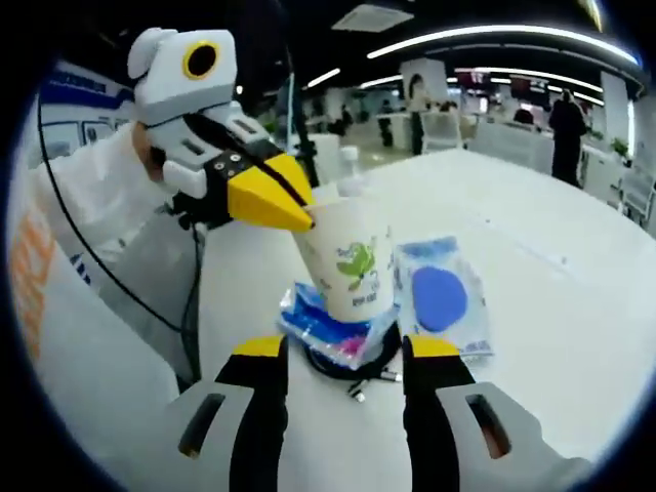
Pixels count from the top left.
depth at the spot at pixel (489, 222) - 39 centimetres
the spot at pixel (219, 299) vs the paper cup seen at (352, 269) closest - the paper cup seen at (352, 269)
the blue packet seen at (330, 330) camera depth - 24 centimetres
